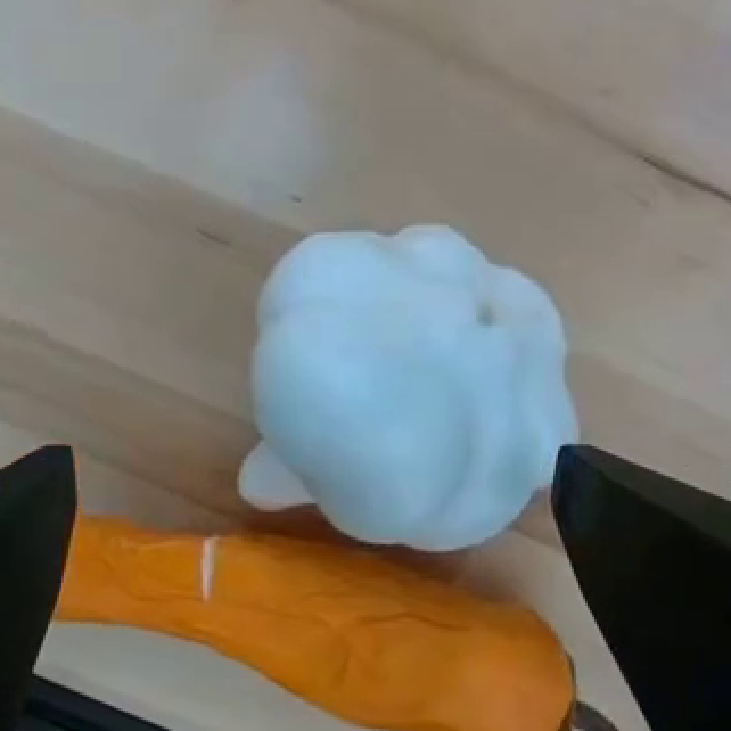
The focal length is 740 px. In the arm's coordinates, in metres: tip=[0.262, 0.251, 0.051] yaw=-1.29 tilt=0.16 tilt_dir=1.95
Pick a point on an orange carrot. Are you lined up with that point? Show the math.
Orange carrot: pixel (436, 663)
Going straight down, the gripper lands at: (335, 472)
Error right in the picture ≈ 0.021 m
Error up in the picture ≈ -0.055 m
Picture right, in the arm's axes = (cos(yaw), sin(yaw)) = (cos(-1.29), sin(-1.29)) = (0.277, -0.961)
Picture up, in the arm's axes = (-sin(yaw), cos(yaw)) = (0.961, 0.277)
Move = error right × picture right + error up × picture up = 0.021 × (0.277, -0.961) + (-0.055) × (0.961, 0.277) = (-0.047, -0.035) m
Target = tip + move = (0.262, 0.251) + (-0.047, -0.035) = (0.215, 0.216) m
Length of the move = √((-0.047)² + (-0.035)²) = 0.059 m
Lined up (within 0.02 m)? 0.059 ≥ 0.02, so no
